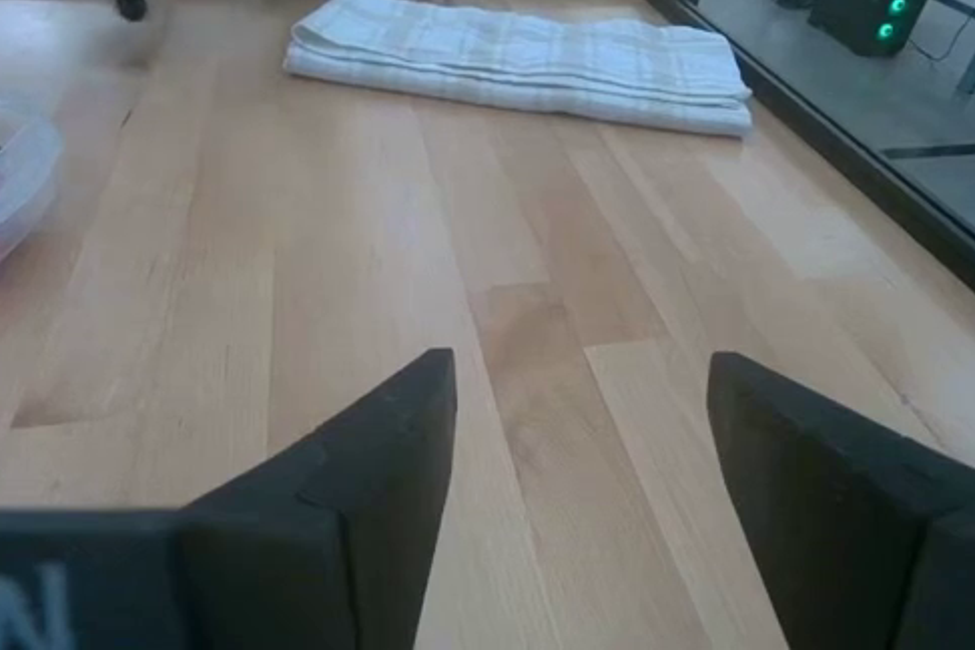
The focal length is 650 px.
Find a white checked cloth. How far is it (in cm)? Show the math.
Pixel: (624, 71)
Endpoints: (293, 28), (745, 86)
Span in pixels = sqrt((745 - 293)**2 + (86 - 28)**2) = 456 px
True span ~ 35.1 cm
Distance from the camera = focal length * true span / span in pixels = 650 * 35.1 / 456 = 50.0 cm
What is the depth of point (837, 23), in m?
3.188
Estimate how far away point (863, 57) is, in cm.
304.3
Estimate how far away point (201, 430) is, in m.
0.251
